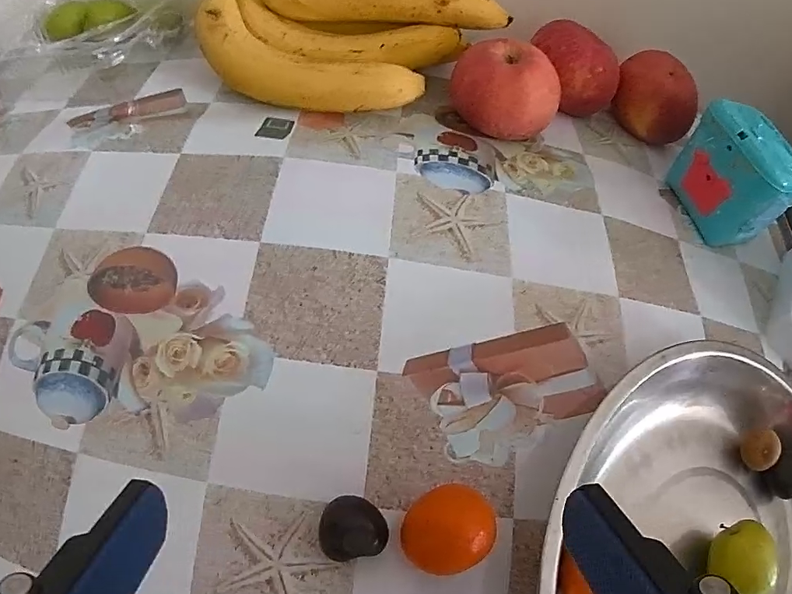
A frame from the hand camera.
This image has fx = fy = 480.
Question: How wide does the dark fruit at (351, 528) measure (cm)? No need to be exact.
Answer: 3

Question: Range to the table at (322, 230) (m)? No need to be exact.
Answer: 0.25

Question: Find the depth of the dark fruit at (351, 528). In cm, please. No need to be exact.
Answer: 17

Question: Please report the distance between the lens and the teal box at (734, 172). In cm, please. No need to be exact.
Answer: 22

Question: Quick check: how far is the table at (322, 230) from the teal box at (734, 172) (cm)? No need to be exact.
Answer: 27

